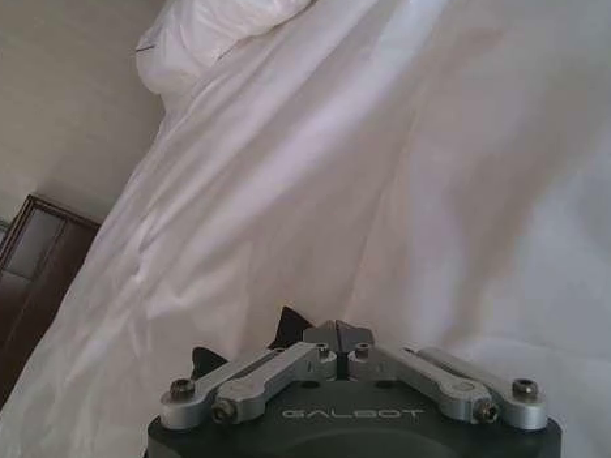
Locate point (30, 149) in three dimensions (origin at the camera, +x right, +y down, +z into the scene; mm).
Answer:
(-1620, -471, 3002)

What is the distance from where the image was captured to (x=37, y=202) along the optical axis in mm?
2629

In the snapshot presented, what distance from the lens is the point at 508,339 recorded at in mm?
173

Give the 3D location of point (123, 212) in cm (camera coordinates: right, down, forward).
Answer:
(-39.4, -3.8, 110.9)

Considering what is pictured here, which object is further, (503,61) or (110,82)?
(110,82)

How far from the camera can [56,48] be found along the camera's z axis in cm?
300.3

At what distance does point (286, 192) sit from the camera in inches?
15.77

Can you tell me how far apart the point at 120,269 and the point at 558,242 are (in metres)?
0.716

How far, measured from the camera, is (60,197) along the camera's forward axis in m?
3.092

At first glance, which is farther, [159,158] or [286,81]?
[159,158]

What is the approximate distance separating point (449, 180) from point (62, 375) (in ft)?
2.679

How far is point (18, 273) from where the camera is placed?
262.8cm

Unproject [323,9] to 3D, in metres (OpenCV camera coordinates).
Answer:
(0.017, -0.207, 0.476)

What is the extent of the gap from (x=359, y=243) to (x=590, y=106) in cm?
14.4

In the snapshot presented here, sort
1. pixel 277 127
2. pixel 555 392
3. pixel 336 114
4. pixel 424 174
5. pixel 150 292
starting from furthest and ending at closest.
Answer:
pixel 150 292, pixel 277 127, pixel 336 114, pixel 424 174, pixel 555 392

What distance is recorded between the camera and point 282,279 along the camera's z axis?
0.349 meters

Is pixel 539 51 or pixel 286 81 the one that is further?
pixel 286 81

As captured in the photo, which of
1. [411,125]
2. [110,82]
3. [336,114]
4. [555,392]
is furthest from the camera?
[110,82]

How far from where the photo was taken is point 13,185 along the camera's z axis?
2.986 m

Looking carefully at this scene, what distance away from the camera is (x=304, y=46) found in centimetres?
47.7

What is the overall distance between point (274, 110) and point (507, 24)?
277 mm

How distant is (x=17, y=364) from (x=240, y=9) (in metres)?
2.645

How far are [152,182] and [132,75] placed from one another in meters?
2.597
